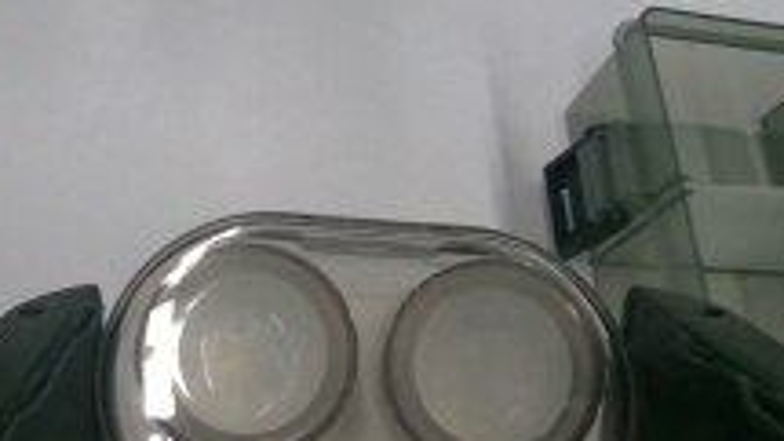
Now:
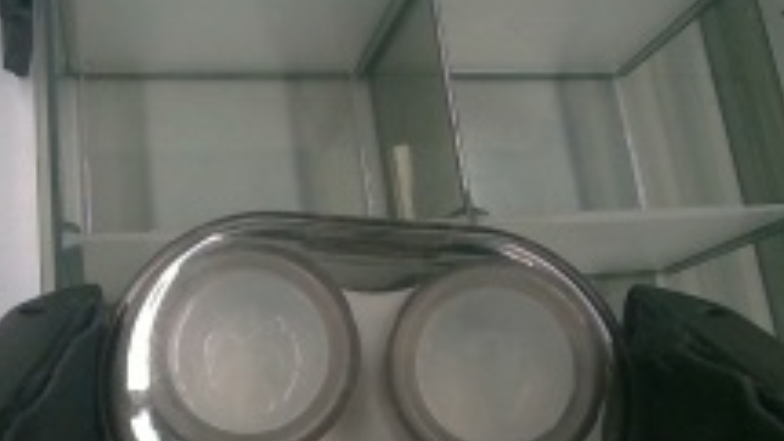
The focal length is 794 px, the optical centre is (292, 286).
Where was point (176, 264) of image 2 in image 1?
moved
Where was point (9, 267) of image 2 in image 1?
hidden
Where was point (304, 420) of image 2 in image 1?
moved
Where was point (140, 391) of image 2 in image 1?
moved
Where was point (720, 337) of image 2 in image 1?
on the gripper
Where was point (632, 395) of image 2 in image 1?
on the gripper
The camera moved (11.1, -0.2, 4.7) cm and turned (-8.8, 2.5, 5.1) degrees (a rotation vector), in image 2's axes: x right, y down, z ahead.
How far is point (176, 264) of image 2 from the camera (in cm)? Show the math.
Same point in image 1: it moved, so can't triangulate
Depth ≈ 9.0 cm
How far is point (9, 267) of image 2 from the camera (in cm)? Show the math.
Same point in image 1: hidden, so can't triangulate
Depth ≈ 14.9 cm
